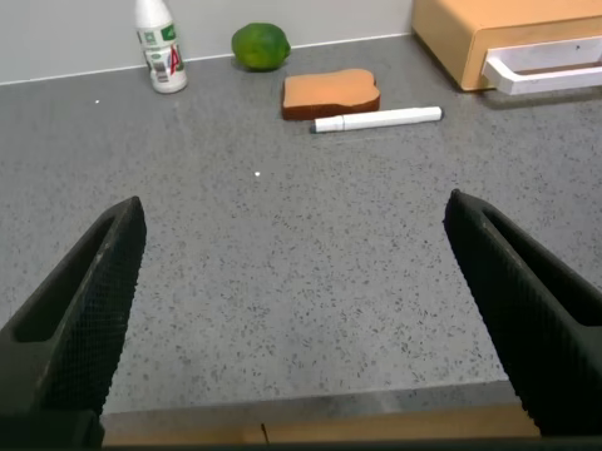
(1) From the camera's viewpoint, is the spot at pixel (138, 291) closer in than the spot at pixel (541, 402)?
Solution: No
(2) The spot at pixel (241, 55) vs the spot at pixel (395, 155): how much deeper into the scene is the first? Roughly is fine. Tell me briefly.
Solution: Roughly 14 cm.
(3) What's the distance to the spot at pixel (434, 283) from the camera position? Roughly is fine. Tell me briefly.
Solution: The camera is 32 cm from the spot at pixel (434, 283).
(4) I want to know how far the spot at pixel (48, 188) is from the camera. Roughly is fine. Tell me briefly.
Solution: The spot at pixel (48, 188) sits about 43 cm away.
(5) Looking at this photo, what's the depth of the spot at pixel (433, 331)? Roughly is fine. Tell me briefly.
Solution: Roughly 29 cm.
